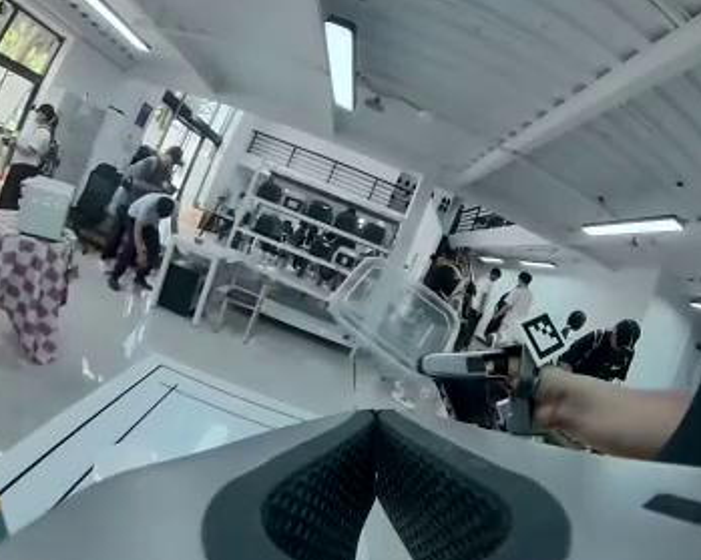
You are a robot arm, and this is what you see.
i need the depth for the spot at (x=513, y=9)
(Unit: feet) 4 feet
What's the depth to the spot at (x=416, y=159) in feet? 13 feet
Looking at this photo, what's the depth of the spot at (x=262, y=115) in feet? 13 feet
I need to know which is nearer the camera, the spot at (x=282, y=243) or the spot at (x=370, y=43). the spot at (x=370, y=43)
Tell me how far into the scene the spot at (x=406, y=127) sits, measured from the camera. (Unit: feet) 11 feet
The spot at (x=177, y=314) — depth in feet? 10 feet
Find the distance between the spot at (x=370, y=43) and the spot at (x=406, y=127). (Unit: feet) 5 feet
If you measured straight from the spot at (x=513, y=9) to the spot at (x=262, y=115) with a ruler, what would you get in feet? 12 feet
